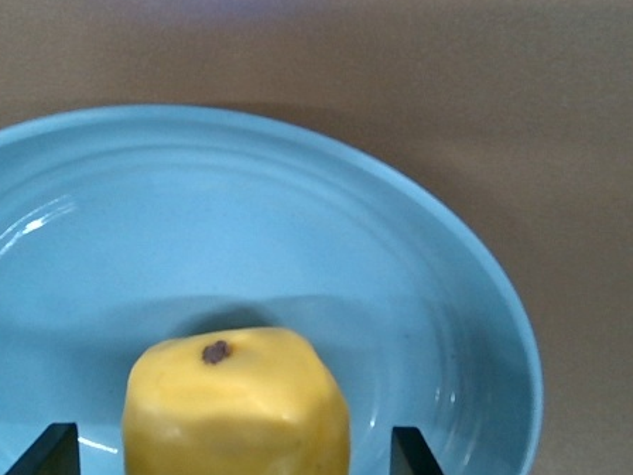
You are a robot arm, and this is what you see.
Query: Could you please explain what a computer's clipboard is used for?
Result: A clipboard temporarily holds copied or cut data so that it can be pasted elsewhere.
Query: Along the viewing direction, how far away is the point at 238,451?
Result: Approximately 0.119 m.
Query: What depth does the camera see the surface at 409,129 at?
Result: Approximately 0.139 m.
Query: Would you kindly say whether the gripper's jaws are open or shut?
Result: The gripper's jaws are open.
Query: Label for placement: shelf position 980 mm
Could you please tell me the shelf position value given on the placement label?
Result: 980 mm
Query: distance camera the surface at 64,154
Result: Approximately 0.125 m.
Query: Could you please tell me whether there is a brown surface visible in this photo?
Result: Yes, there is.
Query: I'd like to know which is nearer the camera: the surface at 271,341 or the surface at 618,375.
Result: The surface at 271,341.
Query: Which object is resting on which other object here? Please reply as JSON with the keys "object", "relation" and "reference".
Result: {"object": "yellow rounded item with a dark spot", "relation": "on", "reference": "blue plate"}
